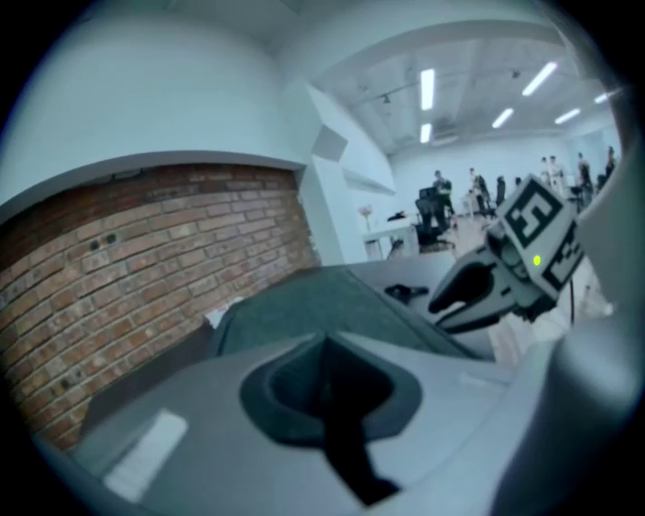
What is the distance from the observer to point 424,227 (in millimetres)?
2323

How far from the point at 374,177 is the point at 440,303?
2.663 m

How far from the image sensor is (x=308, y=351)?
8.1 cm

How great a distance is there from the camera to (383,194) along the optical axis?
3373 millimetres

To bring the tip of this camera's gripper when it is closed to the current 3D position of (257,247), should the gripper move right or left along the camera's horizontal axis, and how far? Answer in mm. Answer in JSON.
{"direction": "left", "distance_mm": 347}

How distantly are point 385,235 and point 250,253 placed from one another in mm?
1276

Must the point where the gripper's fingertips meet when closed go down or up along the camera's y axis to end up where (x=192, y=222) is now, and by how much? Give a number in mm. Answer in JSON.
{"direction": "up", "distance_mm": 203}

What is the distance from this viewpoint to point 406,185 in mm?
4290

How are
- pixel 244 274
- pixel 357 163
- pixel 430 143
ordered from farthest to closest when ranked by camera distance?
pixel 430 143
pixel 357 163
pixel 244 274

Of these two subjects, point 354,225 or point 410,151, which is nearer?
point 354,225

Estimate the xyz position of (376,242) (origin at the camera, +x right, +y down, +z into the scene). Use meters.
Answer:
(0.780, -0.237, 2.149)

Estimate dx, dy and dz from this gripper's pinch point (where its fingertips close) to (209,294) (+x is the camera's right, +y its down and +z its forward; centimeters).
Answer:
(-47.7, 9.6, 41.8)

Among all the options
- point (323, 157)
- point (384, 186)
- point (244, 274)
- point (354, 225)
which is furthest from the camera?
point (384, 186)

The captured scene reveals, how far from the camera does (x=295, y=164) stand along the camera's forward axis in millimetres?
881

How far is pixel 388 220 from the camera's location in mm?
2973

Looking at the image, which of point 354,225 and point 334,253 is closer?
point 334,253

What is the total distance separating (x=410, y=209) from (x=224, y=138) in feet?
17.036

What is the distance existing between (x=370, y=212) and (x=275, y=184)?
3.539 ft

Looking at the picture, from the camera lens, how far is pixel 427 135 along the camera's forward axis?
3.103 metres

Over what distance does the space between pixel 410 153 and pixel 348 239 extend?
499.8 cm

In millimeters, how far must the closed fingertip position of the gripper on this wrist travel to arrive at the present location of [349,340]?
28

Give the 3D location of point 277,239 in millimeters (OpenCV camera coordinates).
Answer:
(-265, -111, 855)

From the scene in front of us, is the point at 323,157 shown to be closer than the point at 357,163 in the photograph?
Yes

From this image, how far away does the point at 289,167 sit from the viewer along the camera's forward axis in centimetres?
90.0

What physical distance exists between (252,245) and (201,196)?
0.334m

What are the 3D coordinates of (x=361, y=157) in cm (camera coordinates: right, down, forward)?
(55.4, -147.5, 194.1)

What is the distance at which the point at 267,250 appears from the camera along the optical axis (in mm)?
791
